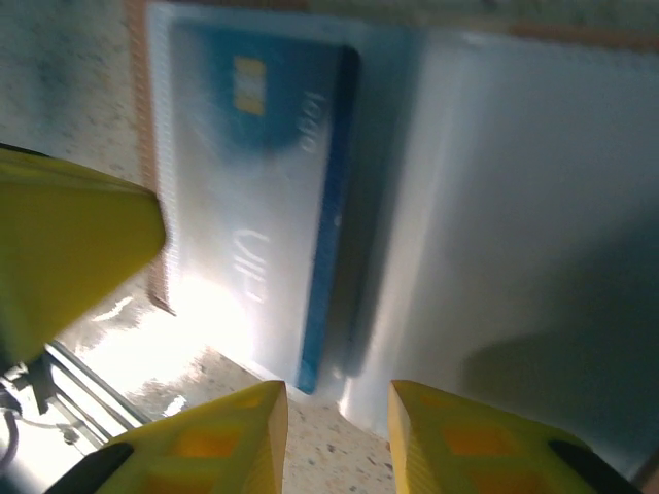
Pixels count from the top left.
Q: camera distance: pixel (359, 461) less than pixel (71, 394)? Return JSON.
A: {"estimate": true}
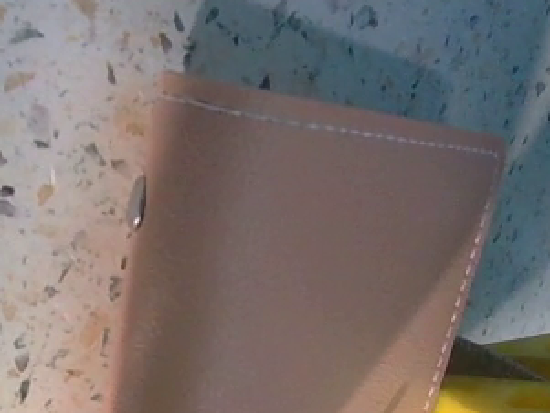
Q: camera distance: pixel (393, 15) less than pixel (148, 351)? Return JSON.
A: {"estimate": false}
